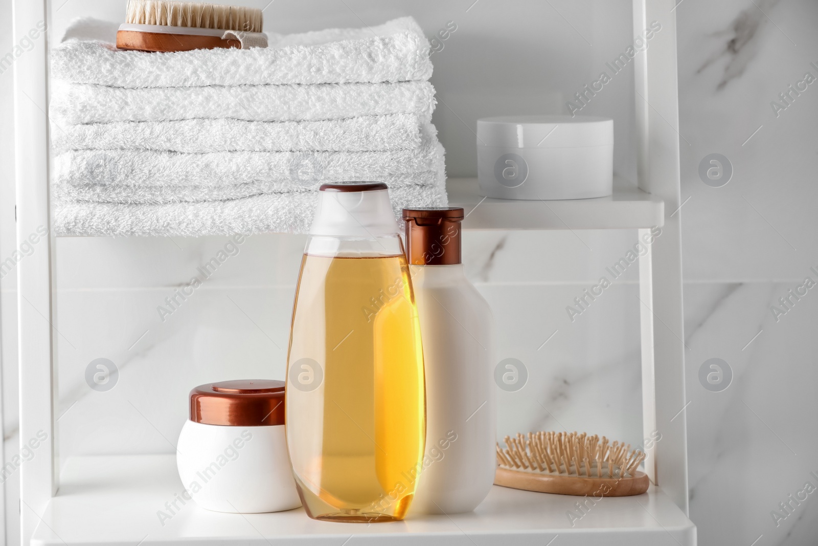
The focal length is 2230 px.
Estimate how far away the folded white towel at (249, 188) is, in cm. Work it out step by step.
Edge pixels: (56, 195), (445, 180)
Real size ≈ 25.3 cm
Size in pixels = sqrt((445 - 56)^2 + (195 - 180)^2) = 389 px
Depth = focal length * real size / size in pixels = 2230 * 25.3 / 389 = 145.0 cm
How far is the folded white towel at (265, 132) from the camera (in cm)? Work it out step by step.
Edge pixels: (55, 135), (421, 130)
Real size ≈ 23.6 cm
Size in pixels = sqrt((421 - 55)^2 + (135 - 130)^2) = 366 px
Depth = focal length * real size / size in pixels = 2230 * 23.6 / 366 = 143.8 cm
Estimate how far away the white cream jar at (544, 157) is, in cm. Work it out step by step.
Edge pixels: (477, 157), (613, 157)
Real size ≈ 8.9 cm
Size in pixels = 613 - 477 = 136 px
Depth = focal length * real size / size in pixels = 2230 * 8.9 / 136 = 145.9 cm
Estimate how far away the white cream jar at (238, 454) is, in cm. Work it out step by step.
Edge pixels: (239, 379), (239, 513)
Real size ≈ 8.7 cm
Size in pixels = 513 - 379 = 134 px
Depth = focal length * real size / size in pixels = 2230 * 8.7 / 134 = 144.8 cm
